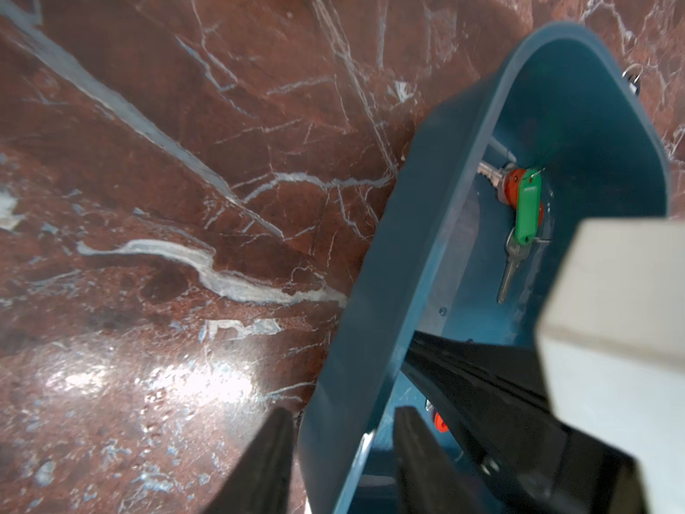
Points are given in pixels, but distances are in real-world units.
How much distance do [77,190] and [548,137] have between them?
0.236 m

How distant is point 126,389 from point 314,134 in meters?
0.133

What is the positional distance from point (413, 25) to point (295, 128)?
0.086 metres

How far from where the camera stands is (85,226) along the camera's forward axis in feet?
0.365

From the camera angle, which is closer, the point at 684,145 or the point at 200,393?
the point at 200,393

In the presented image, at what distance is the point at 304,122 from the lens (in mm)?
140

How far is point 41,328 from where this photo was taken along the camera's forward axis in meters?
0.110

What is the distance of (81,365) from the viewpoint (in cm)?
11.6

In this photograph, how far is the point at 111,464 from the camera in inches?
4.95

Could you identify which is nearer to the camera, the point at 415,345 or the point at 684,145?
the point at 415,345

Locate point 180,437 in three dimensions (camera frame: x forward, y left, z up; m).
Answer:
(0.136, 0.074, -0.077)

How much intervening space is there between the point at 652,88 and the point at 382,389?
375 millimetres

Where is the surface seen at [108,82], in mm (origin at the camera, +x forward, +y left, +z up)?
(108, 86, 60)

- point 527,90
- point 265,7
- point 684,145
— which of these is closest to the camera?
point 265,7

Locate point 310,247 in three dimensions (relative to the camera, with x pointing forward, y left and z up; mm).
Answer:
(150, 16, 4)

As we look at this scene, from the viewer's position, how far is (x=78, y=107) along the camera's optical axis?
0.106 meters

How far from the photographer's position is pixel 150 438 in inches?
5.14

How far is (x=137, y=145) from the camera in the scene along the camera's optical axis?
0.114 m

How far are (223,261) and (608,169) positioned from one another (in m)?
0.222

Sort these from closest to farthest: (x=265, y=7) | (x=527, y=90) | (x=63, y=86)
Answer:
(x=63, y=86), (x=265, y=7), (x=527, y=90)

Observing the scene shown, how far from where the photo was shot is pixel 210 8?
118mm

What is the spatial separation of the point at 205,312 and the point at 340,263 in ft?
0.224
